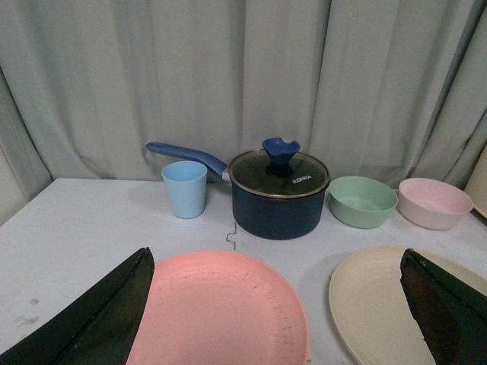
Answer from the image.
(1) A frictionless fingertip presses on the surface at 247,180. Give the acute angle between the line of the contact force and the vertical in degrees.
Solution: 5 degrees
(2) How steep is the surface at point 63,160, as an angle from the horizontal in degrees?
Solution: 76 degrees
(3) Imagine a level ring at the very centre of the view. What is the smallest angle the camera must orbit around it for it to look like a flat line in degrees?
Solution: 30 degrees
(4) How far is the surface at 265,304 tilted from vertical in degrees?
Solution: 55 degrees
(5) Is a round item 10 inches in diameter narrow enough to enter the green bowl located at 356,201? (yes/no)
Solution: no
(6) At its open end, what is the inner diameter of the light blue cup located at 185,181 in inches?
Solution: 3 inches
